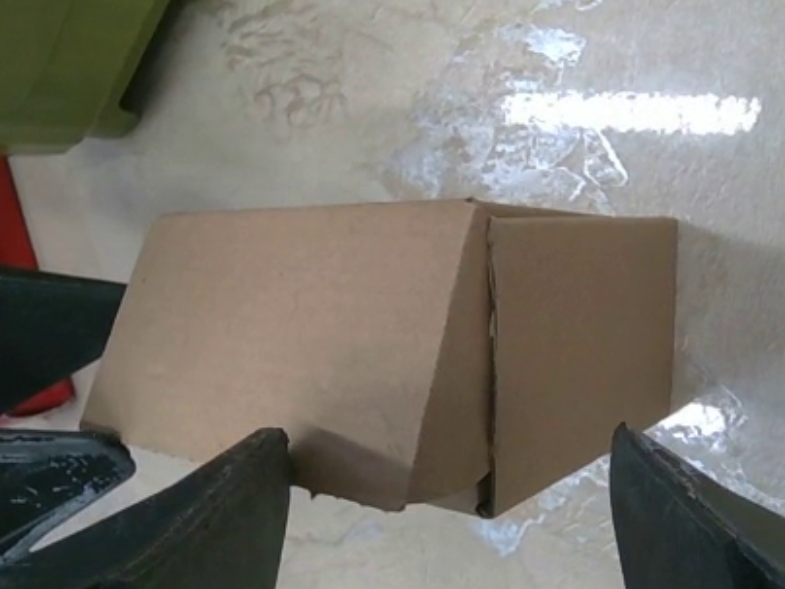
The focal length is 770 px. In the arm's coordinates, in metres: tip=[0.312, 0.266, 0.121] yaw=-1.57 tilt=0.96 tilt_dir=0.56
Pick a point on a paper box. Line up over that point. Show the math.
Paper box: pixel (385, 350)
Going straight down, the gripper lands at: (449, 444)
Gap right in the image: about -0.008 m
Gap up in the image: about 0.018 m
Image right, in the arm's axes = (cos(yaw), sin(yaw)) = (cos(-1.57), sin(-1.57)) = (0.001, -1.000)
Image up, in the arm's axes = (-sin(yaw), cos(yaw)) = (1.000, 0.001)
Move = gap right * image right + gap up * image up = -0.008 * (0.001, -1.000) + 0.018 * (1.000, 0.001) = (0.018, 0.008) m
New position = tip + move = (0.312, 0.266) + (0.018, 0.008) = (0.330, 0.274) m
Length of the move = sqrt(0.018^2 + 0.008^2) = 0.01970 m
Lined up to begin with (within 0.02 m)? 0.01970 < 0.02, so yes
